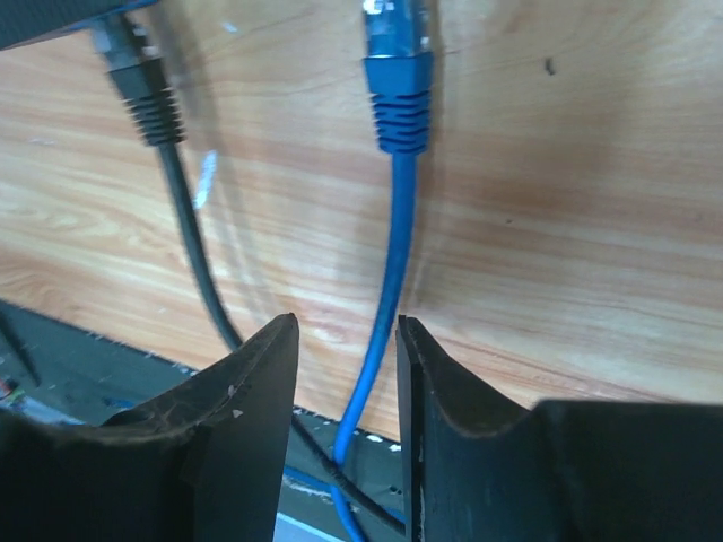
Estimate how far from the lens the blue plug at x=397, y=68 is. 10.2 cm
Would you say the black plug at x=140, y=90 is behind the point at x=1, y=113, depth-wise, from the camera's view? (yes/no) No
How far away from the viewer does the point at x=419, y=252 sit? 14.1 cm
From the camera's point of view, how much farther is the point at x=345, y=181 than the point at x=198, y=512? 7.4 cm
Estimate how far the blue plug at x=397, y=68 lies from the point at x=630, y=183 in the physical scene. 5.7 cm
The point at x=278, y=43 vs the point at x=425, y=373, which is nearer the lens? The point at x=425, y=373
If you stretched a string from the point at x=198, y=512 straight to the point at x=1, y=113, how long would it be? 19.5 cm
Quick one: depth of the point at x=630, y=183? 10.6 cm
